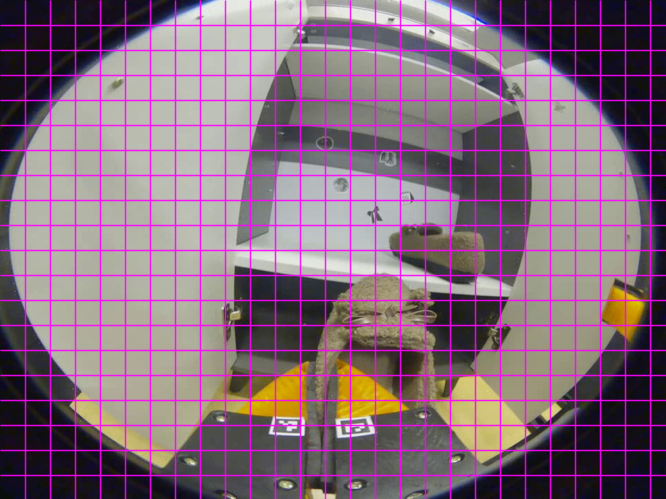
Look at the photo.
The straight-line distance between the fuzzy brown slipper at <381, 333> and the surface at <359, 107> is 64.9 cm.
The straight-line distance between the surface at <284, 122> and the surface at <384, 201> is 35.1 cm.
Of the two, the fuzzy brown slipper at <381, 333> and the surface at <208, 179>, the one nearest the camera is the fuzzy brown slipper at <381, 333>.
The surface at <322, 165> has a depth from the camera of 54.1 cm.
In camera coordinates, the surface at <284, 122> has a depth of 45.4 cm.
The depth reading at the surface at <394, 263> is 41.2 cm.
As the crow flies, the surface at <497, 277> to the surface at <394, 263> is 24.2 cm.
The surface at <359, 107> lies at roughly 50.8 cm from the camera.
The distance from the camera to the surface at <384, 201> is 57.1 cm.
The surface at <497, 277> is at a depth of 37.4 cm.
